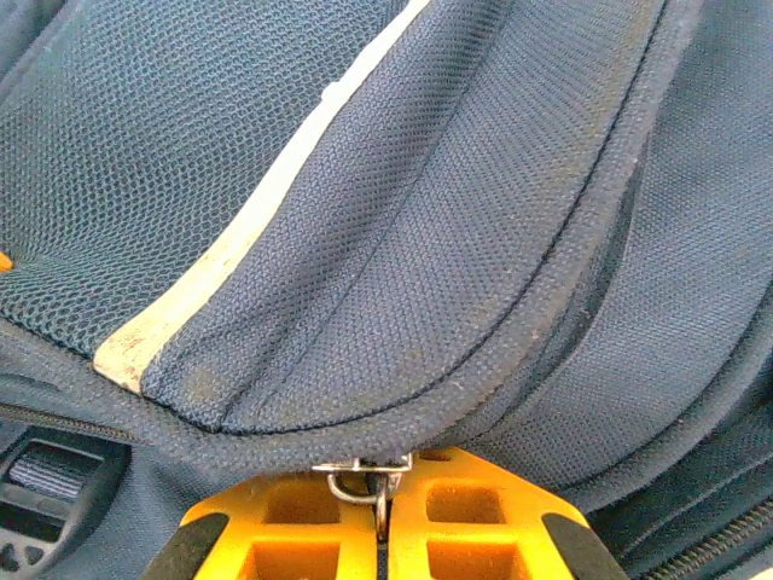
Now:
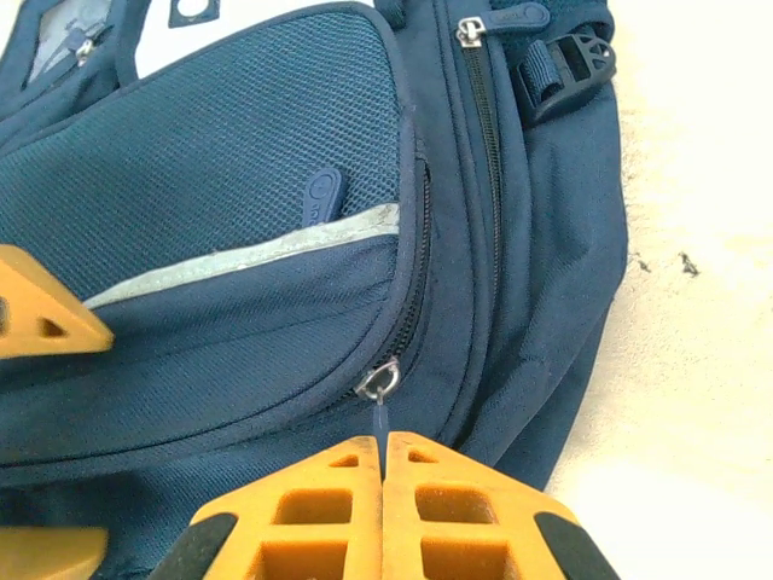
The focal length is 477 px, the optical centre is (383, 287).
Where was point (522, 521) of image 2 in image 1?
on the gripper
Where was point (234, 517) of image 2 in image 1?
on the gripper
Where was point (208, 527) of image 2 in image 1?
on the gripper
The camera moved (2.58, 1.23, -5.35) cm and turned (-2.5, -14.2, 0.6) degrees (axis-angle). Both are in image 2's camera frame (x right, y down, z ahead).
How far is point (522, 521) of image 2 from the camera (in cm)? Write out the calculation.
Match in image 1: it moves with the camera, so can't triangulate
Estimated depth ≈ 6.2 cm
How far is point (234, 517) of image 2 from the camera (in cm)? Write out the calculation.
Match in image 1: it moves with the camera, so can't triangulate
Estimated depth ≈ 6.3 cm
